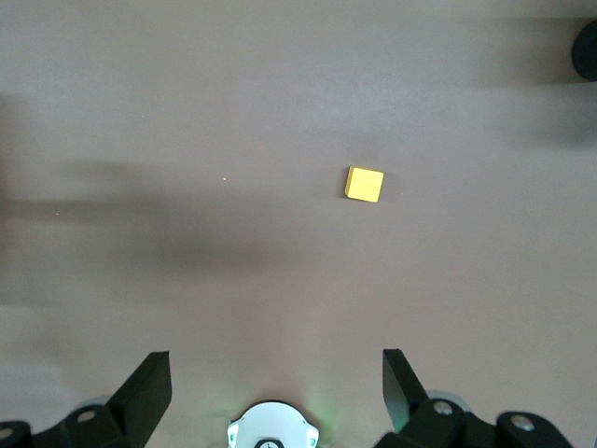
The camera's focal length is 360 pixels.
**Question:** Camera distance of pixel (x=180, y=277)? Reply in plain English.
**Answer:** I'd say 677 millimeters.

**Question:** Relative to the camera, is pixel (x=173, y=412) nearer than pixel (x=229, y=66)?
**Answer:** no

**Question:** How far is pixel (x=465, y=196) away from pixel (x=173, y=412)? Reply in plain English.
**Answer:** roughly 718 millimeters

